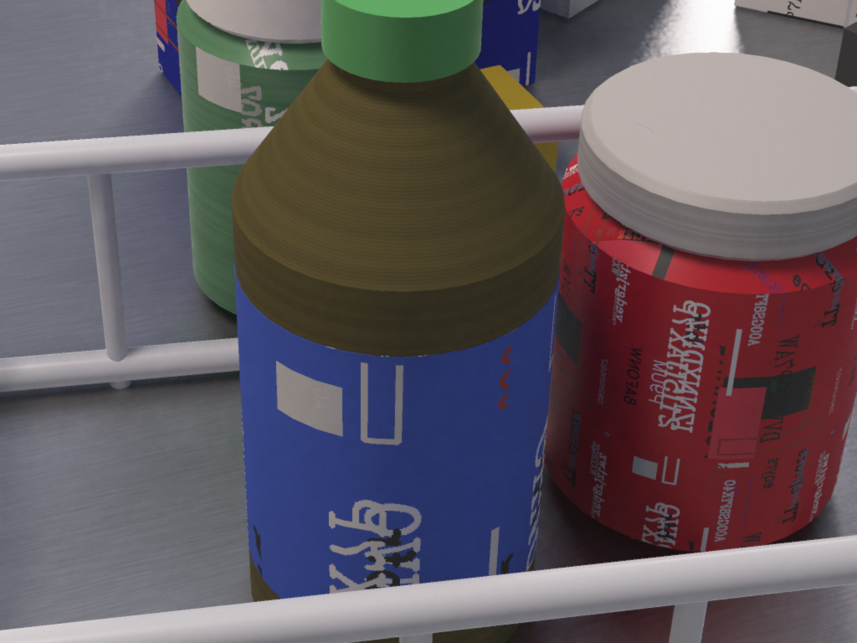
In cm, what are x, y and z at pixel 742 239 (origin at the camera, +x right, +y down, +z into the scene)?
(6.5, -1.7, 36.1)

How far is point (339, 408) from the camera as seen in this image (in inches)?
13.32

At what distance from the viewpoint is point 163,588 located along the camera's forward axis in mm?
404

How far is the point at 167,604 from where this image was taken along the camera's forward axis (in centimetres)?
40.0

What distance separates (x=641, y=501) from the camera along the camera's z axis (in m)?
0.41

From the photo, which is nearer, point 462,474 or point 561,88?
point 462,474

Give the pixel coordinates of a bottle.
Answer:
[395,316]

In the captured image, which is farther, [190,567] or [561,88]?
[561,88]

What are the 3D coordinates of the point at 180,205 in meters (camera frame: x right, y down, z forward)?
(-0.076, -0.036, 0.535)

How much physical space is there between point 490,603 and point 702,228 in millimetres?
101

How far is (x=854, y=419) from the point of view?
1.510 feet

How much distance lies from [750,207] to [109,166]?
0.16 metres

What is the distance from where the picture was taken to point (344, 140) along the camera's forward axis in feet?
1.05

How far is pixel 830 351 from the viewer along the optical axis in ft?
1.26

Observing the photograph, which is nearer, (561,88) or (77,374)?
(77,374)

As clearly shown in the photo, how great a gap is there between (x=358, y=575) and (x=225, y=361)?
0.373 feet

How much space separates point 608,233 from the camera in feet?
1.24

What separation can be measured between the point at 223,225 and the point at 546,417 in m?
0.13
